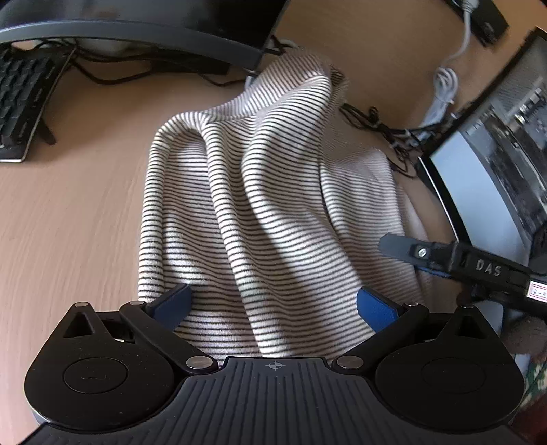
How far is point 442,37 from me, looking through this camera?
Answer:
approximately 269 mm
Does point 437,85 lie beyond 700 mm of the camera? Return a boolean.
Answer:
false
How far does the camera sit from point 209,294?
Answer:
approximately 150 mm
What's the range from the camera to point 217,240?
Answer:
approximately 174 mm
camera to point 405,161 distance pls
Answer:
approximately 408 mm
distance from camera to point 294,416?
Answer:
approximately 41 mm
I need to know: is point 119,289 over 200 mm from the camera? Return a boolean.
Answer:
false
